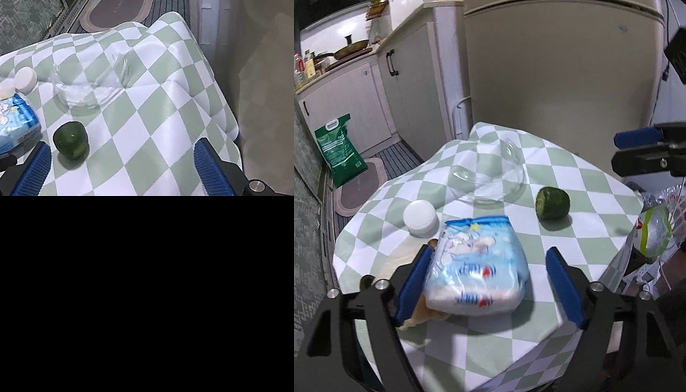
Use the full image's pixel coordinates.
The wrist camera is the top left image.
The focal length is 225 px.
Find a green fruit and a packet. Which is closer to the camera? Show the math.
Green fruit: pixel (71, 140), depth ≈ 16.7 cm
Packet: pixel (2, 127), depth ≈ 18.9 cm
Depths: 16.7 < 18.9
Answer: green fruit
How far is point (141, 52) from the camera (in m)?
0.230
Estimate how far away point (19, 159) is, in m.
0.188
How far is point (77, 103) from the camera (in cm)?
22.3
